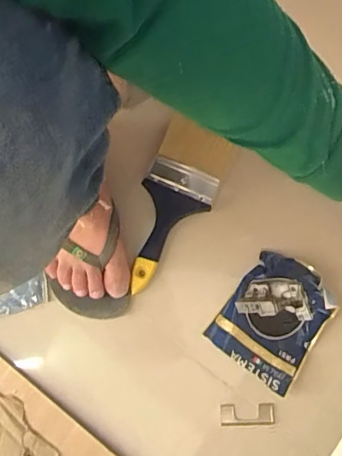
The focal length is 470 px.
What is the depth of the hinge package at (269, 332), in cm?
57.5
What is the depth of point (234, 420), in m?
0.560
